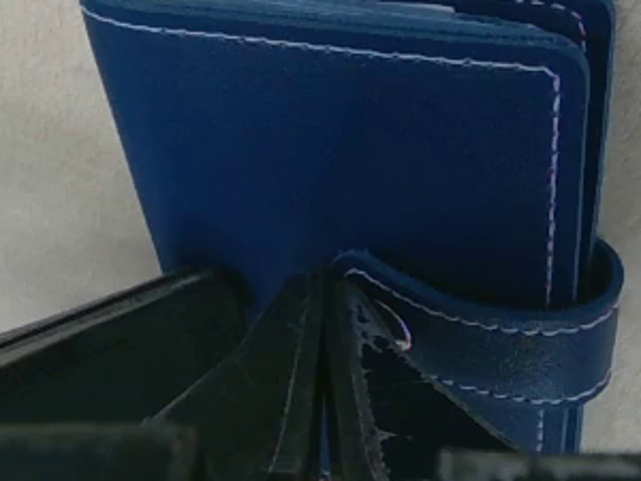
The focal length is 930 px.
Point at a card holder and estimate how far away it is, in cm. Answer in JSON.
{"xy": [357, 101], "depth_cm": 12.6}
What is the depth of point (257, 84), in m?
0.131
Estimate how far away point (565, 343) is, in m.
0.131
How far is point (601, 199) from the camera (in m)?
0.138
